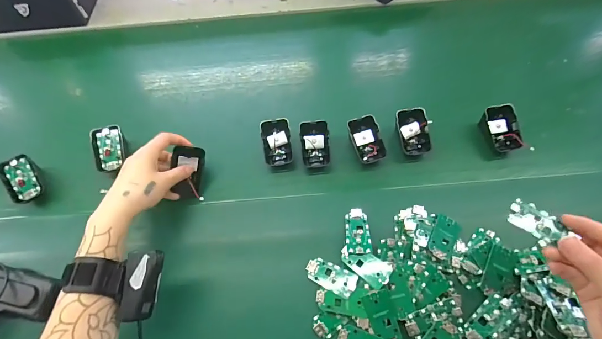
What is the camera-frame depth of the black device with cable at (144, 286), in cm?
34.2
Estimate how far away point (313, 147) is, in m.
0.474
